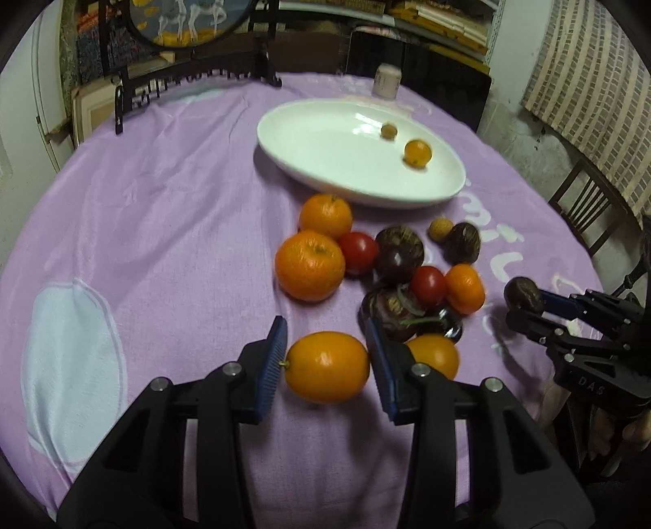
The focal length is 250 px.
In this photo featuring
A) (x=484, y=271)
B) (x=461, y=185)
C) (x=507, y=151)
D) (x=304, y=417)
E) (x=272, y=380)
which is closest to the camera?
(x=272, y=380)

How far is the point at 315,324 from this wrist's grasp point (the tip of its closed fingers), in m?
0.024

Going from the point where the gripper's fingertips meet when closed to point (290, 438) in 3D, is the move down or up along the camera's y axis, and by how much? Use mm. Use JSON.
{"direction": "down", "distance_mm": 59}

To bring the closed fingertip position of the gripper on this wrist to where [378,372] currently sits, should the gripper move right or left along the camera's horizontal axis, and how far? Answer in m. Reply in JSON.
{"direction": "right", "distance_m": 0.020}

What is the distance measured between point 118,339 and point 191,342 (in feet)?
0.184

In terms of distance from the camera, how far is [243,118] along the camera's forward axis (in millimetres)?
332

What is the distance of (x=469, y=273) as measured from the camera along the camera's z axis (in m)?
0.164

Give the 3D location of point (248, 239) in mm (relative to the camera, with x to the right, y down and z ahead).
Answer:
(-59, -15, 187)

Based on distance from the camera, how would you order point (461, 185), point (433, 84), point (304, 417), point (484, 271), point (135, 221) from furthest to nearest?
1. point (433, 84)
2. point (461, 185)
3. point (484, 271)
4. point (135, 221)
5. point (304, 417)

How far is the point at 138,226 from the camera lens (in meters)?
0.177

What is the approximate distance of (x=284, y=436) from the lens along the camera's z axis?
0.106m

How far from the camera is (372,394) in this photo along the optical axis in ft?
0.424

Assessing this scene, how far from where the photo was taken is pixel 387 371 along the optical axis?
76 mm

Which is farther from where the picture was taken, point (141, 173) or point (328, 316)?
point (141, 173)

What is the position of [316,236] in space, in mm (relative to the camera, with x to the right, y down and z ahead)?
(-6, -14, 160)

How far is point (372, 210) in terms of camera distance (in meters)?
0.232

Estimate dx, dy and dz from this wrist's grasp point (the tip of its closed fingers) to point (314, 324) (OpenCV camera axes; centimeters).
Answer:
(-0.6, 0.7, 2.3)

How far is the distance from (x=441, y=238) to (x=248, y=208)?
17.4 cm

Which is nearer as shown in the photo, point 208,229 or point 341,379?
point 341,379

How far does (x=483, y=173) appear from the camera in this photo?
0.336 meters

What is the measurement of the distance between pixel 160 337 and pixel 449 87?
73.00 inches

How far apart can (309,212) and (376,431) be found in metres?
0.154

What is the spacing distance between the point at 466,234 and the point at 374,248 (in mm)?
88

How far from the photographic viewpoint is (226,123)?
1.017 feet

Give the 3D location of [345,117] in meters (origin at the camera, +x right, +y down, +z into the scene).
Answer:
(0.032, -0.220, 0.345)

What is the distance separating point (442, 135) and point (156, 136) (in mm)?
502

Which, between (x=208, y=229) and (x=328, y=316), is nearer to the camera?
(x=328, y=316)
